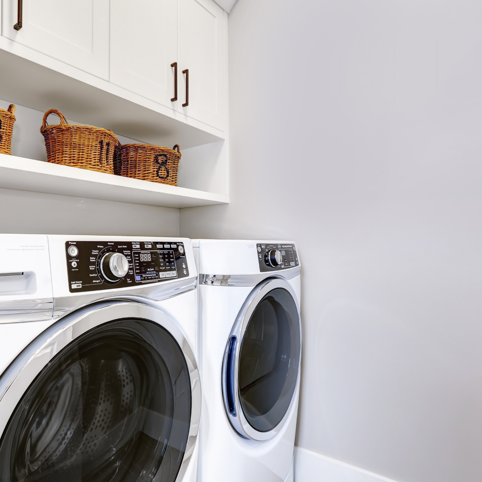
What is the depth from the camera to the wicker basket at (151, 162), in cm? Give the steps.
Edges: (113, 155), (178, 165)
Actual size parallel to the image plane ≈ 26.5 cm
Size in pixels = √((178 - 113)² + (165 - 155)²) = 66 px
Focal length ≈ 340 px
Depth = focal length · actual size / size in pixels = 340 · 26.5 / 66 = 136.5 cm
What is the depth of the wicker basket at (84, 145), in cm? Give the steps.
Edges: (40, 129), (116, 144)
Actual size parallel to the image plane ≈ 25.7 cm
Size in pixels = √((116 - 40)² + (144 - 129)²) = 77 px
Depth = focal length · actual size / size in pixels = 340 · 25.7 / 77 = 113.5 cm
